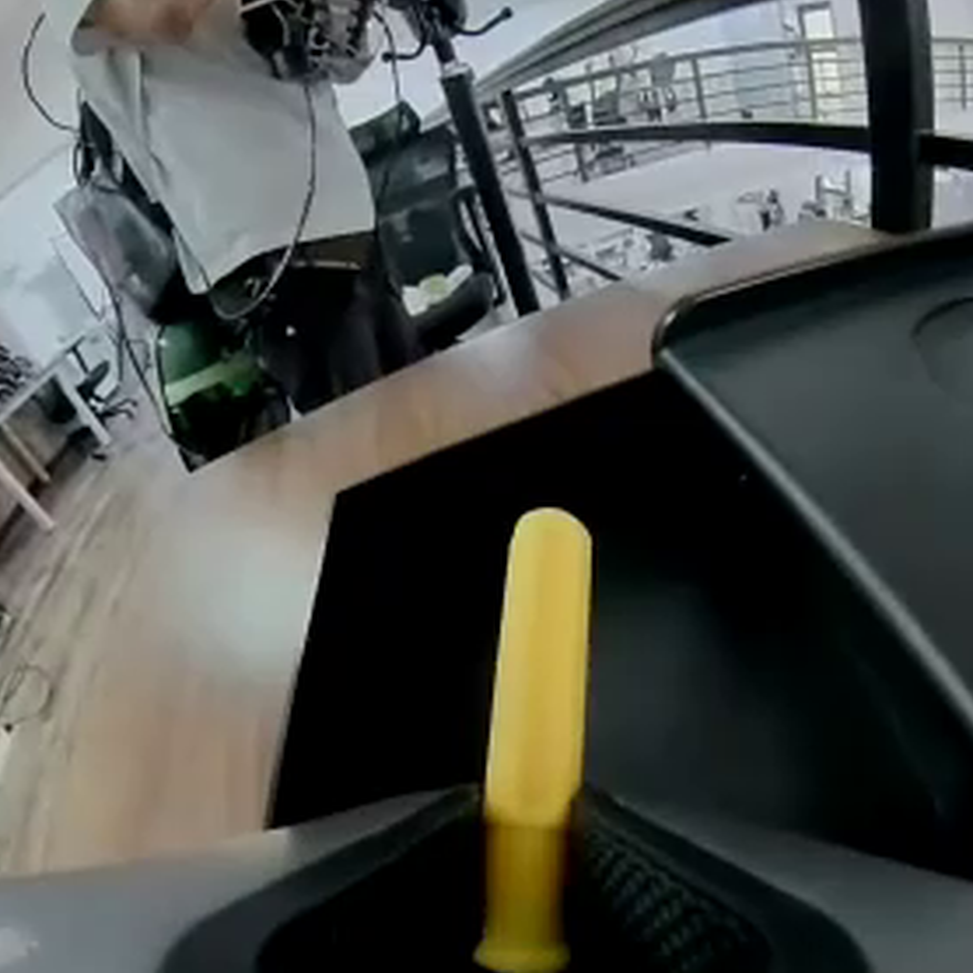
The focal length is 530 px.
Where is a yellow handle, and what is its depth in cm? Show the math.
Position in the image: (537, 708)
Edges: (487, 740), (581, 747)
Span in the image = √((581 - 487)² + (747 - 740)²) = 94 px
Physical span ≈ 1.9 cm
Depth = focal length × physical span / span in the image = 530 × 1.9 / 94 = 10.7 cm
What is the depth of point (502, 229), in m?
0.840
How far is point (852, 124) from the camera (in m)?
0.429
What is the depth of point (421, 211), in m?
1.594
